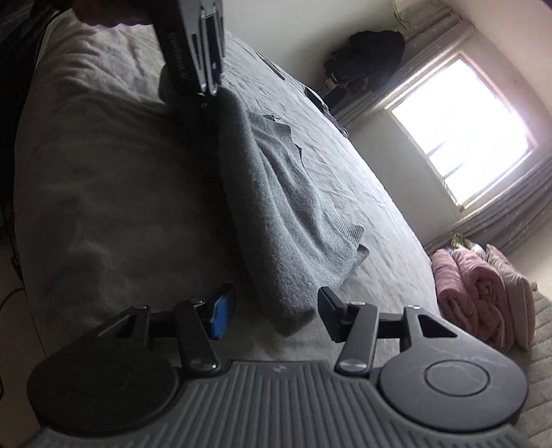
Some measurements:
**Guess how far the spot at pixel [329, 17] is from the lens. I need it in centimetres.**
about 167.0 cm

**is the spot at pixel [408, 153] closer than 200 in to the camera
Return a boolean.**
true

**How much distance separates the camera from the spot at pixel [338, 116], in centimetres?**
about 249.1 cm

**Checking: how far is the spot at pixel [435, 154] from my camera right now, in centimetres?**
about 229.6 cm

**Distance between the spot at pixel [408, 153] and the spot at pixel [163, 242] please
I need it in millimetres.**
about 2727 mm

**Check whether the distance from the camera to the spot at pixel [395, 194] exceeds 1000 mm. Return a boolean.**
true

